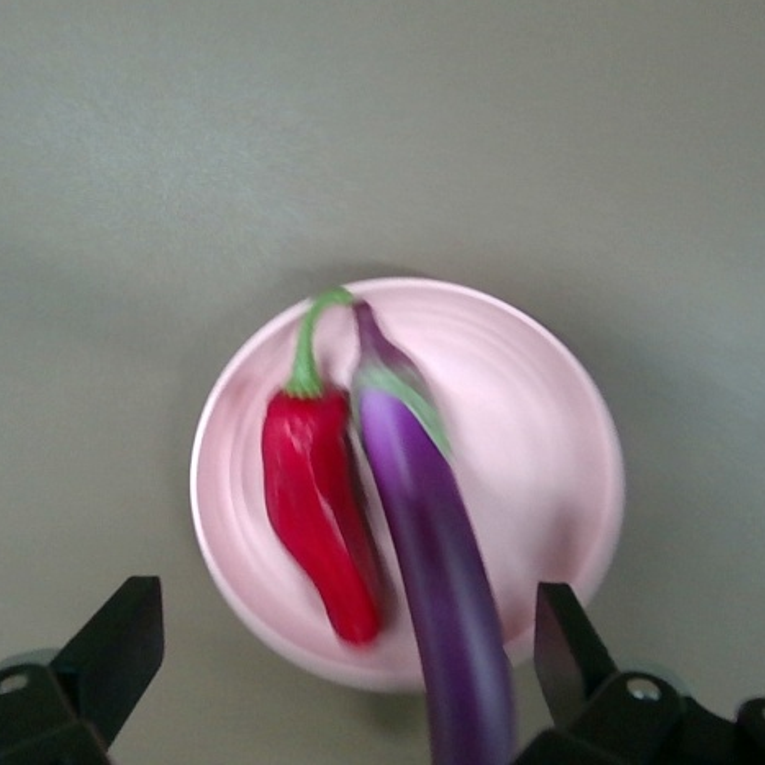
Is the eggplant less than 6 cm from the gripper's fingertips? Reply YES or NO.
NO
